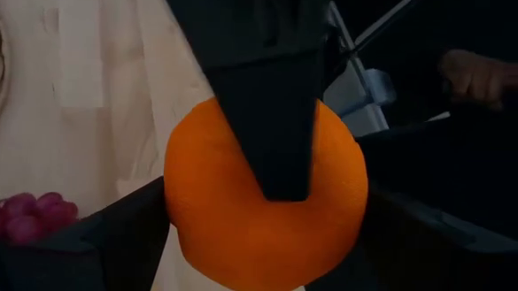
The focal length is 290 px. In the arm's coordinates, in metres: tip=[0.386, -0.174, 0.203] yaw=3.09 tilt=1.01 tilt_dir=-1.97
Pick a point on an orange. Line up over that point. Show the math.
Orange: at (261, 244)
Spot straight below the gripper: (263, 191)
Error right in the picture ≈ -0.010 m
Error up in the picture ≈ -0.024 m
Picture right, in the arm's axes = (cos(yaw), sin(yaw)) = (cos(3.09), sin(3.09)) = (-0.999, 0.052)
Picture up, in the arm's axes = (-sin(yaw), cos(yaw)) = (-0.052, -0.999)
Move = error right × picture right + error up × picture up = -0.010 × (-0.999, 0.052) + (-0.024) × (-0.052, -0.999) = (0.011, 0.023) m
Target = tip + move = (0.386, -0.174) + (0.011, 0.023) = (0.397, -0.151) m
Distance to move = √(0.011² + 0.023²) = 0.025 m
Lined up before the move (within 0.02 m)? 0.025 ≥ 0.02, so no
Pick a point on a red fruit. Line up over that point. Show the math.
Red fruit: at (25, 227)
Spot straight below the gripper: (263, 191)
Error right in the picture ≈ -0.093 m
Error up in the picture ≈ 0.012 m, after correcting for the viewing angle (in raw pixels, the point is below the landing spot)
Picture right, in the arm's axes = (cos(yaw), sin(yaw)) = (cos(3.09), sin(3.09)) = (-0.999, 0.052)
Picture up, in the arm's axes = (-sin(yaw), cos(yaw)) = (-0.052, -0.999)
Move = error right × picture right + error up × picture up = -0.093 × (-0.999, 0.052) + 0.012 × (-0.052, -0.999) = (0.092, -0.017) m
Target = tip + move = (0.386, -0.174) + (0.092, -0.017) = (0.478, -0.191) m
Distance to move = √(0.092² + (-0.017)²) = 0.094 m
Lined up before the move (within 0.02 m)? 0.094 ≥ 0.02, so no
